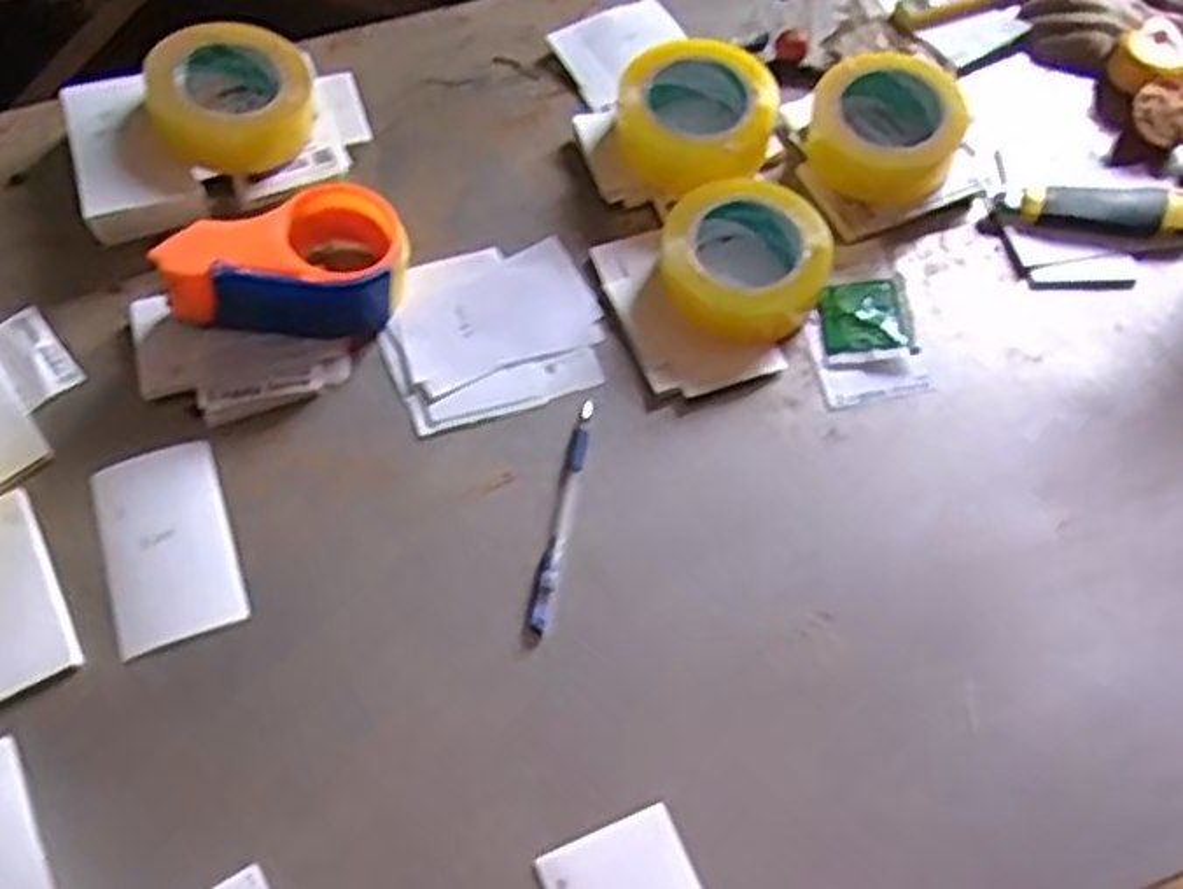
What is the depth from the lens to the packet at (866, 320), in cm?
75.5
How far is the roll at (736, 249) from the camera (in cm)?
75.0
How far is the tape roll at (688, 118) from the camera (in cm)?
79.3
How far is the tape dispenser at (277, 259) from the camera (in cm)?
72.3
